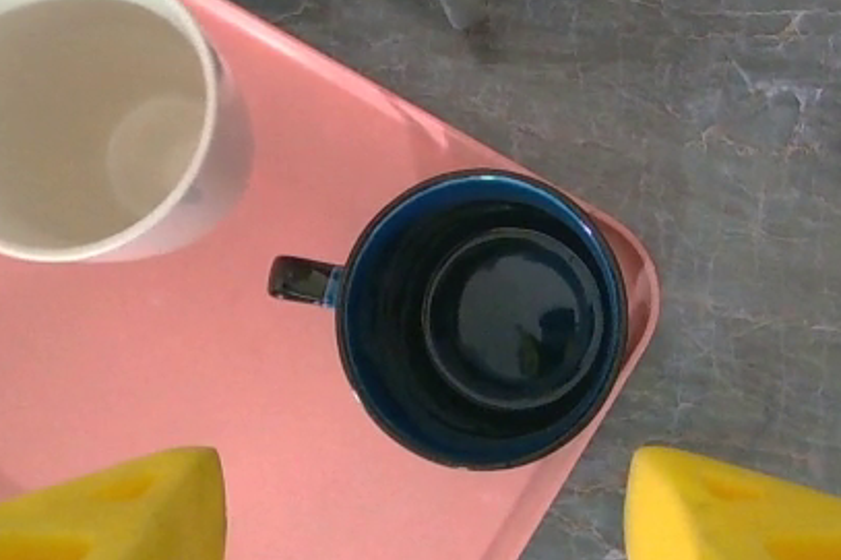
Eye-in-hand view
If the cream mug seen at column 67, row 106 is handed over to where the dark blue mug seen at column 478, row 319 sits, which way does it travel in the image, right or left? Right.
Tap the dark blue mug seen at column 478, row 319 on its left side, camera view. Does the dark blue mug seen at column 478, row 319 end up closer or farther, relative to the cream mug seen at column 67, row 106? Farther.
Suppose the lens faces north horizontally: is the pink tray seen at column 5, row 354 more to the west or east of the image centre? West.
